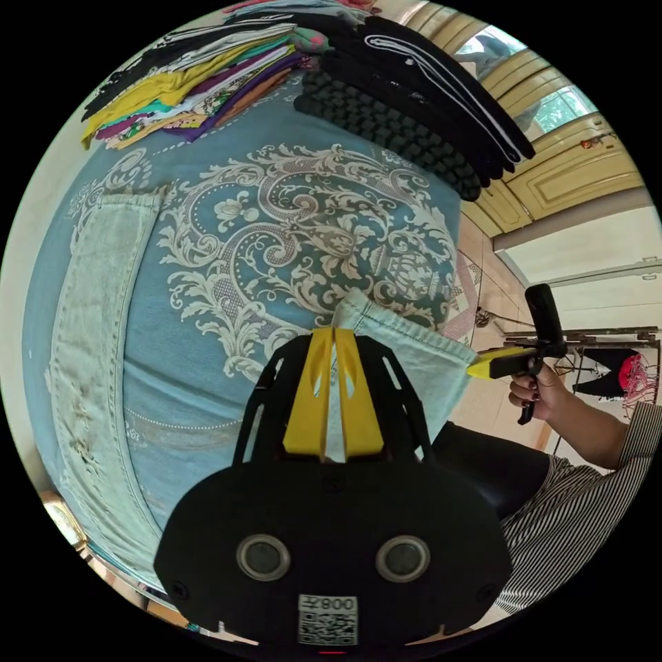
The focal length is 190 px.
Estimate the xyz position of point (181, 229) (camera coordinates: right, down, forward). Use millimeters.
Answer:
(-215, -151, 195)

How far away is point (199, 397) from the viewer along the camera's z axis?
8.01 inches

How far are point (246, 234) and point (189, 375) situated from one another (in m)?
0.195

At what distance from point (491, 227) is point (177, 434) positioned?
2.159 metres

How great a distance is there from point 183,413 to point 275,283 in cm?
20.8

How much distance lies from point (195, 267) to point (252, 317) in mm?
105

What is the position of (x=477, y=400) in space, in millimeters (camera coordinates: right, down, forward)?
(1084, 473, 1193)

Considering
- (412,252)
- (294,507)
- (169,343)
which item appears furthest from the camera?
(412,252)

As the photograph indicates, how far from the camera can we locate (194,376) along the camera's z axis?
0.203m

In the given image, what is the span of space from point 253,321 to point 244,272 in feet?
0.207

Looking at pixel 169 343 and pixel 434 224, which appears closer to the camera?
pixel 169 343

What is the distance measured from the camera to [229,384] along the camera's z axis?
21.4cm

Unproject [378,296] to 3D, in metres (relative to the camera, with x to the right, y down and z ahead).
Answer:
(0.059, -0.055, 0.254)

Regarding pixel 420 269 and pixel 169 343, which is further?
pixel 420 269

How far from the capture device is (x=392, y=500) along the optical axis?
4.2cm

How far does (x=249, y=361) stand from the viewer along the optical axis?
0.218 m

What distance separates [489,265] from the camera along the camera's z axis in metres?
1.278

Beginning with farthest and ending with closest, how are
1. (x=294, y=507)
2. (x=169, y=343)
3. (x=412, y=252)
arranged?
(x=412, y=252)
(x=169, y=343)
(x=294, y=507)

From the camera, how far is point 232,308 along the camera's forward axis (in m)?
0.216

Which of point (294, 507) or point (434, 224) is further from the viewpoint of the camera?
point (434, 224)

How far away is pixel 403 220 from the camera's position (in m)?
0.268

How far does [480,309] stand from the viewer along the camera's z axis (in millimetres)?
1159

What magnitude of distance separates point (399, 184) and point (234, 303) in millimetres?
336
